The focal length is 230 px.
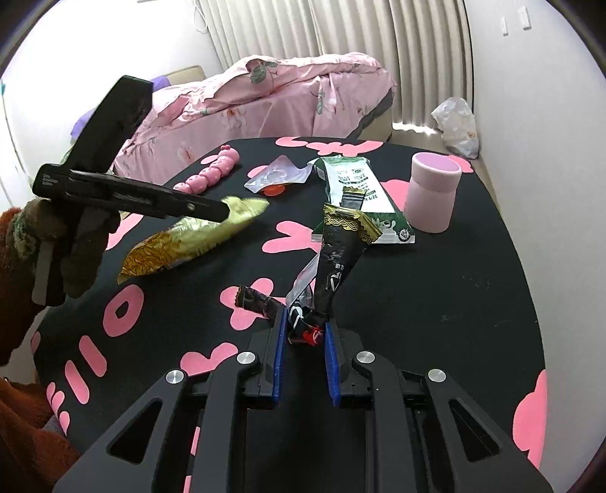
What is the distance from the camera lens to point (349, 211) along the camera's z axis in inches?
4.43

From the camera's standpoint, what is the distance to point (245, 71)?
421 mm

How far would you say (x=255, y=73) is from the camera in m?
0.412

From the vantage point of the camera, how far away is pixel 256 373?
73mm

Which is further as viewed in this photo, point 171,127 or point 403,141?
point 403,141

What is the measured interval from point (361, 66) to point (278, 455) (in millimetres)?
1229

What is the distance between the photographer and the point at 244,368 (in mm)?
72

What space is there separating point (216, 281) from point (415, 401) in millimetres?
171

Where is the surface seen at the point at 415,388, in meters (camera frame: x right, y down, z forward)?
(0.038, 0.045, 0.063)

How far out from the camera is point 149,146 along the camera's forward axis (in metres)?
0.846

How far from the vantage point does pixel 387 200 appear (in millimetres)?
194

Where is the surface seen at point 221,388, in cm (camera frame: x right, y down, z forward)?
(-2.5, 4.1, 6.1)

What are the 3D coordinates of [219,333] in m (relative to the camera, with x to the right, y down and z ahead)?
(-0.060, 0.056, 0.152)

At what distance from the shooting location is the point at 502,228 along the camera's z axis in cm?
20.0

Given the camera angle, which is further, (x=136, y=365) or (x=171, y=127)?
(x=171, y=127)

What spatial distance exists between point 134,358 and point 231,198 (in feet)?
0.582

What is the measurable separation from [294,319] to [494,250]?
0.211m

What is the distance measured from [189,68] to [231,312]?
118.17 inches

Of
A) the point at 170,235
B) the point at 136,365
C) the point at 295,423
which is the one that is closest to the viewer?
the point at 295,423

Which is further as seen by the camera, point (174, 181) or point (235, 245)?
point (174, 181)

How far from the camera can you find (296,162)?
1.145 ft

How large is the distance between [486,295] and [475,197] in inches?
6.73

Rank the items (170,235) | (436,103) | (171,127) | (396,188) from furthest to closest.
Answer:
(436,103) → (171,127) → (396,188) → (170,235)
